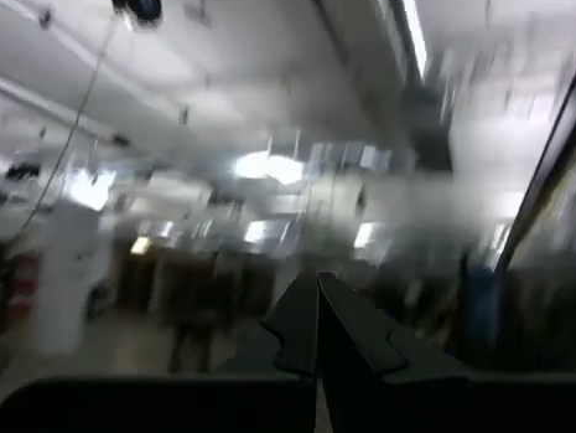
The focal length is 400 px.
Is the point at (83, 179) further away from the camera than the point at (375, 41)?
yes
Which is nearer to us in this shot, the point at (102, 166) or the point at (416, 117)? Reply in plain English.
The point at (416, 117) is closer.
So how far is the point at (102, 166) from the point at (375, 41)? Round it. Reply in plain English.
Around 3.1 meters.
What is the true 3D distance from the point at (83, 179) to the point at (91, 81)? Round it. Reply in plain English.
About 1.4 meters apart.
